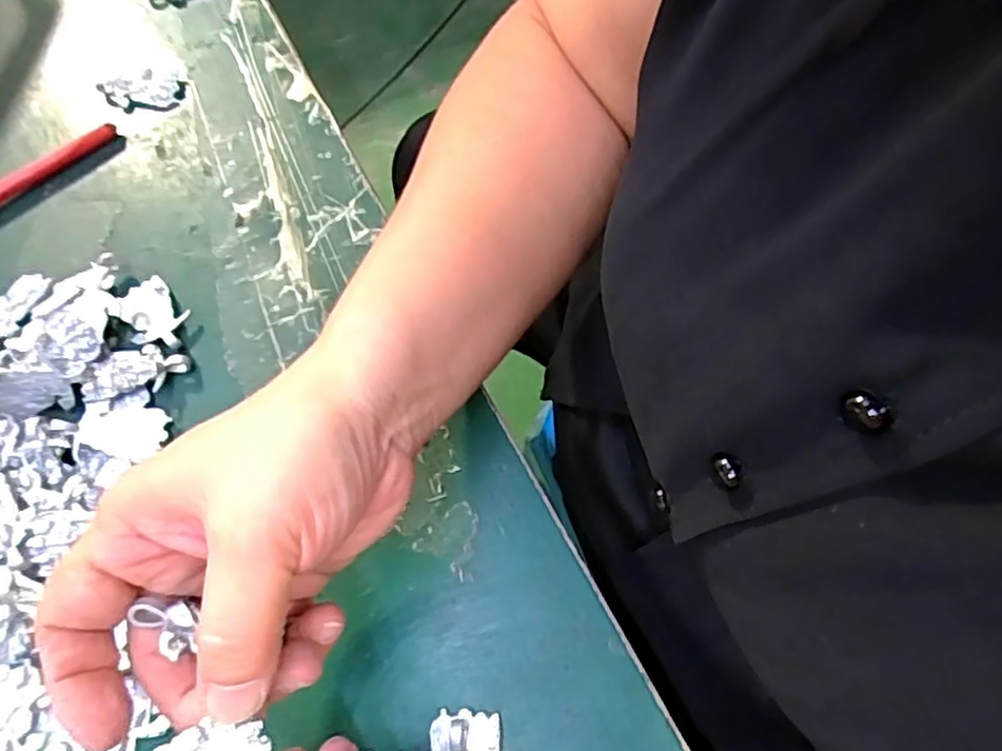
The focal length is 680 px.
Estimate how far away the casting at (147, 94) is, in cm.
37.3
